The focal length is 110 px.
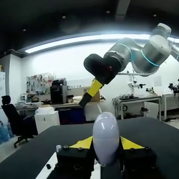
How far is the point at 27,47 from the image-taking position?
3.07m

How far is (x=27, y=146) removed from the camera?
392 mm

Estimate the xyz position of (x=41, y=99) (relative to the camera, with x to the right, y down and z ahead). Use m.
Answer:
(-1.524, 0.301, 3.298)

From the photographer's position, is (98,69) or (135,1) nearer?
(98,69)

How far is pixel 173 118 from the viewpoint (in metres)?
2.42

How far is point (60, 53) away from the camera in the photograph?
3.36 m

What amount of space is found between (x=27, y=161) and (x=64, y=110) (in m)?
2.51

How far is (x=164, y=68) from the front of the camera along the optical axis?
2875mm

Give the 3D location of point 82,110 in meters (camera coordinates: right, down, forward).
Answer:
(-0.190, 0.534, 2.850)

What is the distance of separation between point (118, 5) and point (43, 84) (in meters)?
3.05

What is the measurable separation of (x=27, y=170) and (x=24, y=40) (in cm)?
395.1

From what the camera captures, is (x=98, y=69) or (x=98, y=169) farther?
(x=98, y=69)

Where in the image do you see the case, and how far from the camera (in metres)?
[106, 136], 0.085 metres

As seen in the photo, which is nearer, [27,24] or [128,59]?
[128,59]

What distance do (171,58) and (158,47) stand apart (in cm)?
364.7

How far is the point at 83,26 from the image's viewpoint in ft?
9.27

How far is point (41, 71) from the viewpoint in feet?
11.19

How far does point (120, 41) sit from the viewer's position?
1.439ft
